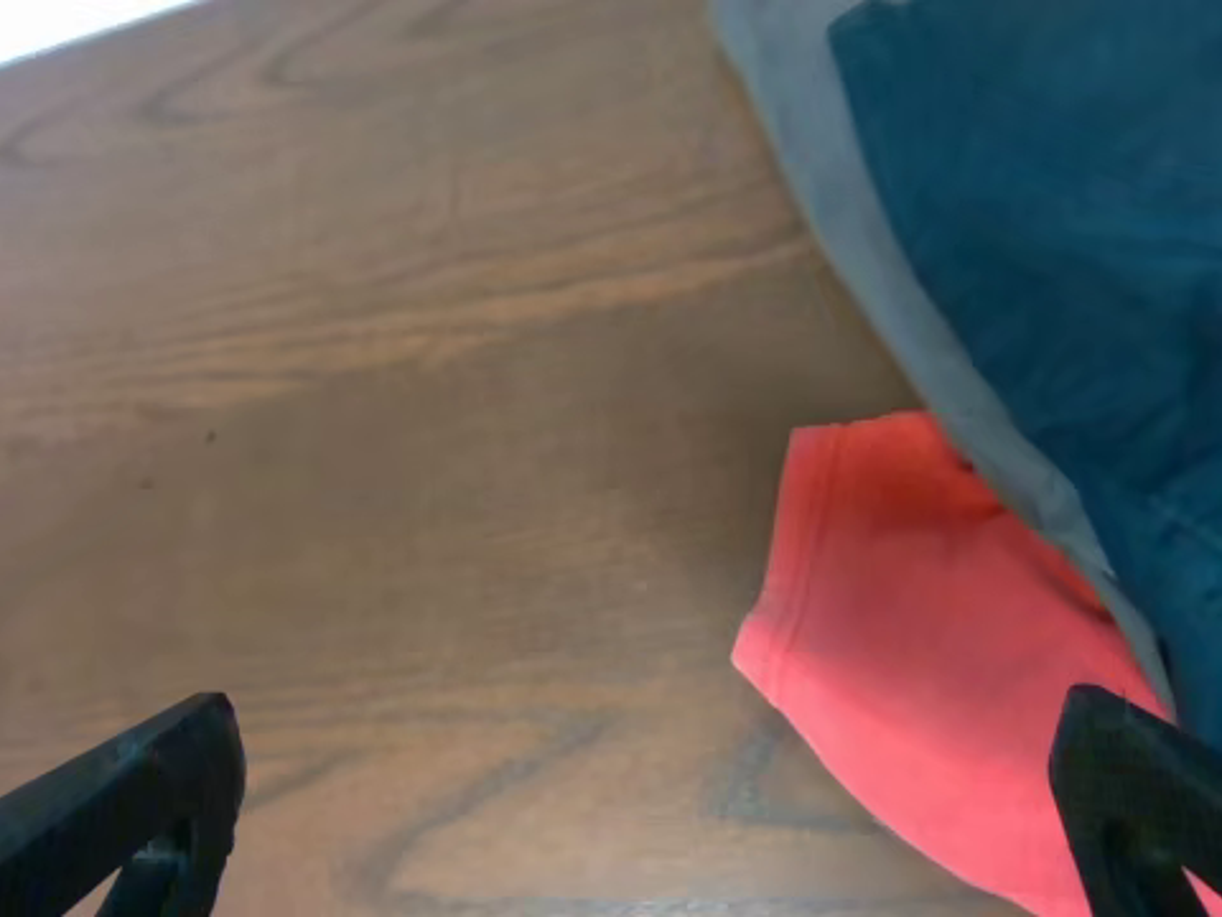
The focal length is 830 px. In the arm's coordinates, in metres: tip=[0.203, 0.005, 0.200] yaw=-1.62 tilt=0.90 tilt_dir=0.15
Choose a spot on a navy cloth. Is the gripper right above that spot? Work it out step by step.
Navy cloth: pixel (1164, 166)
Where the gripper would land: (787, 820)
Error right in the picture ≈ 0.155 m
Error up in the picture ≈ 0.215 m
Picture right, in the arm's axes = (cos(yaw), sin(yaw)) = (cos(-1.62), sin(-1.62)) = (-0.049, -0.999)
Picture up, in the arm's axes = (-sin(yaw), cos(yaw)) = (0.999, -0.049)
Move = error right * picture right + error up * picture up = 0.155 * (-0.049, -0.999) + 0.215 * (0.999, -0.049) = (0.207, -0.165) m
New position = tip + move = (0.203, 0.005) + (0.207, -0.165) = (0.410, -0.160) m
Distance to move = sqrt(0.207^2 + (-0.165)^2) = 0.265 m
Lined up (within 0.02 m)? 0.265 >= 0.02, so no
